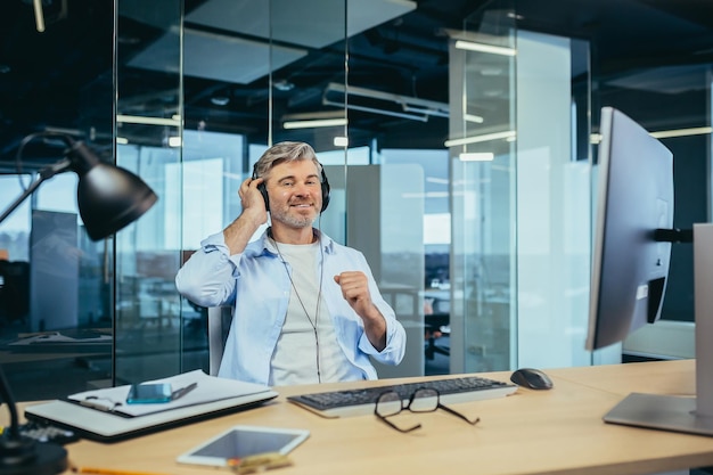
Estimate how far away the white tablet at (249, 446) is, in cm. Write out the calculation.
Edges: (176, 459), (309, 433)
True size across the line of sight ≈ 22.2 cm
Size in pixels = √((309 - 176)² + (459 - 433)²) = 136 px
Focal length ≈ 640 px
Depth = focal length × true size / size in pixels = 640 × 22.2 / 136 = 104.5 cm
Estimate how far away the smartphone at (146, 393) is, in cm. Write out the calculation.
Edges: (127, 394), (172, 392)
True size across the line of sight ≈ 8.9 cm
Size in pixels = √((172 - 127)² + (394 - 392)²) = 45 px
Depth = focal length × true size / size in pixels = 640 × 8.9 / 45 = 126.6 cm
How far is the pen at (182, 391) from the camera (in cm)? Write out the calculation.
Edges: (170, 397), (197, 384)
True size across the line of sight ≈ 6.2 cm
Size in pixels = √((197 - 170)² + (397 - 384)²) = 30 px
Depth = focal length × true size / size in pixels = 640 × 6.2 / 30 = 132.3 cm
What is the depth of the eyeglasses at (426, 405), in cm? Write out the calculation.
Edges: (373, 410), (479, 422)
True size across the line of sight ≈ 22.0 cm
Size in pixels = √((479 - 373)² + (422 - 410)²) = 107 px
Depth = focal length × true size / size in pixels = 640 × 22.0 / 107 = 131.6 cm
